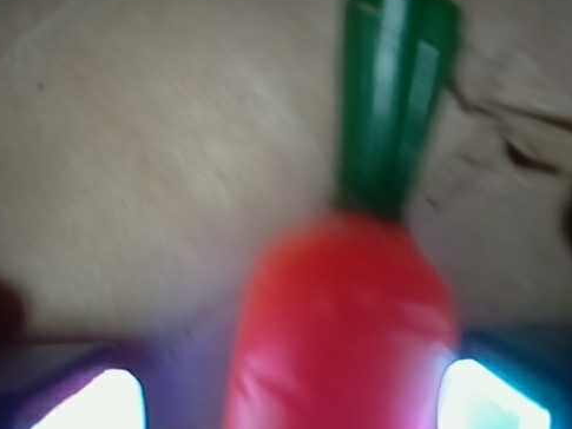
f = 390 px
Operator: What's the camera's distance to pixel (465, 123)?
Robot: Approximately 68 millimetres.
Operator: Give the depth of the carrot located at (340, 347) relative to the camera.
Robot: Close to 54 millimetres.
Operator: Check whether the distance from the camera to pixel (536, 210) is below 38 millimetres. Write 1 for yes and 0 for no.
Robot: 0
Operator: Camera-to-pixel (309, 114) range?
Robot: Estimated at 68 millimetres.
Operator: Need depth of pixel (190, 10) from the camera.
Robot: Estimated at 68 millimetres.
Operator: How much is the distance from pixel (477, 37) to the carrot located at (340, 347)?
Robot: roughly 57 millimetres
